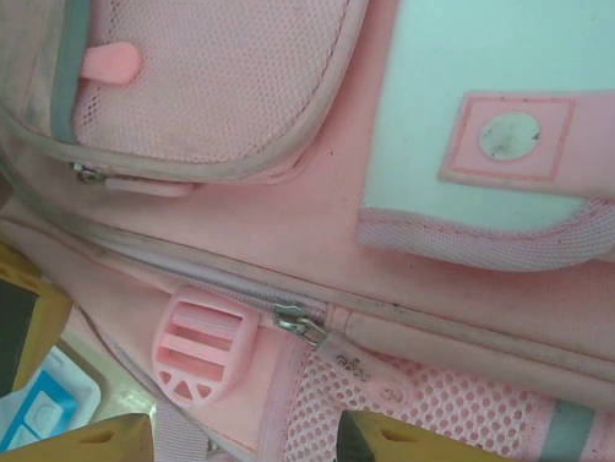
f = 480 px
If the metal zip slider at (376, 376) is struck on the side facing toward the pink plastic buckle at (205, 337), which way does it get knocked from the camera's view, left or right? right
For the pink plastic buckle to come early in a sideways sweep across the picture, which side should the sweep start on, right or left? left
